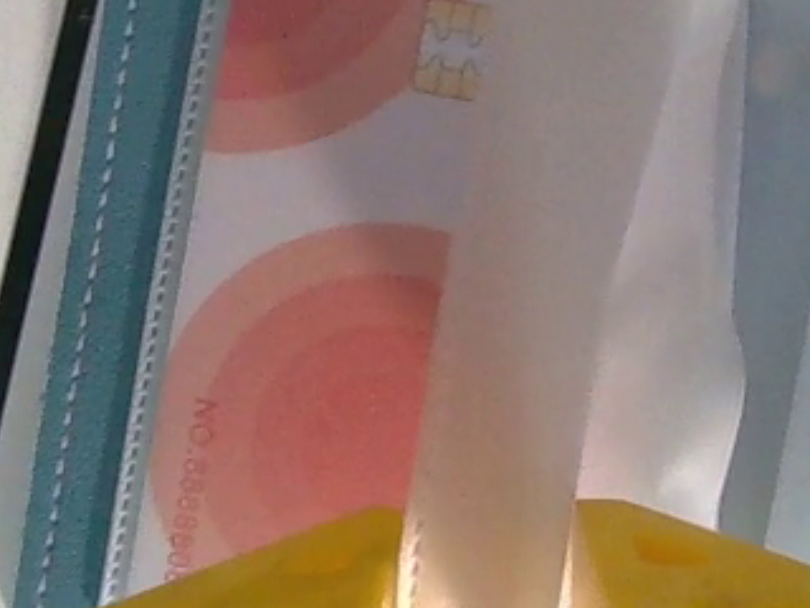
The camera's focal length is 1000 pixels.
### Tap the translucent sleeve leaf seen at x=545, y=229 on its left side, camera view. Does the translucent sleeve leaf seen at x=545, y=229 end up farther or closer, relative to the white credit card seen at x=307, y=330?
Farther

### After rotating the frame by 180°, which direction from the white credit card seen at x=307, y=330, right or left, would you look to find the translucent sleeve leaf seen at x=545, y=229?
Left

